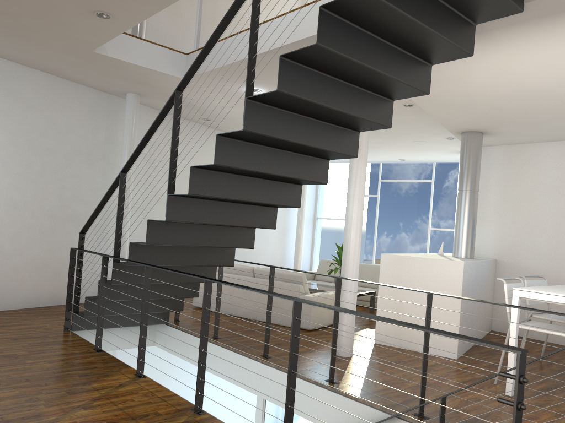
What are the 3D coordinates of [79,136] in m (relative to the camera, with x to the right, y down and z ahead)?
(-2.21, -0.96, 5.34)

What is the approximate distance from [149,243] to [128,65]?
2120mm

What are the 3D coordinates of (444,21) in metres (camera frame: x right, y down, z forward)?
(0.79, -0.99, 2.38)

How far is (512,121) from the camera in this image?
184 inches

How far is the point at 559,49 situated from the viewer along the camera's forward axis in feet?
9.56

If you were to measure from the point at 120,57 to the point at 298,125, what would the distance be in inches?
95.2

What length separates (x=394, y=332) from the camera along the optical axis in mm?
4495

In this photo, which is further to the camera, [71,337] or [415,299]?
[415,299]

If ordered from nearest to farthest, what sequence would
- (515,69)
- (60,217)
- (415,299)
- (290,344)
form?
(290,344), (515,69), (415,299), (60,217)

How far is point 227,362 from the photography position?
13.2 feet

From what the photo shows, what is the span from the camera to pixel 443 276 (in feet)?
14.1

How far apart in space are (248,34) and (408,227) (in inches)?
228

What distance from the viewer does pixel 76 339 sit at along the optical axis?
12.8 ft

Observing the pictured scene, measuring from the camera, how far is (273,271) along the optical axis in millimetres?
3809

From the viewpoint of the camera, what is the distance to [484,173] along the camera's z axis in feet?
19.6

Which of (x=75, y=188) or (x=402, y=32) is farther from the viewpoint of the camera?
(x=75, y=188)

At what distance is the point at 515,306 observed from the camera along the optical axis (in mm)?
2410

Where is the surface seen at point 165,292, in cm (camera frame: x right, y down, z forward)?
(-100, 58, 417)

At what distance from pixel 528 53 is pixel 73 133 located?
4.40m

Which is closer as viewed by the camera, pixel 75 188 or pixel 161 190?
pixel 75 188

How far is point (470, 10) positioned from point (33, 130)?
423 centimetres

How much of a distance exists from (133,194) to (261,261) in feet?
9.94

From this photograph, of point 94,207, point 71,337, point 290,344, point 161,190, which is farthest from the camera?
point 161,190
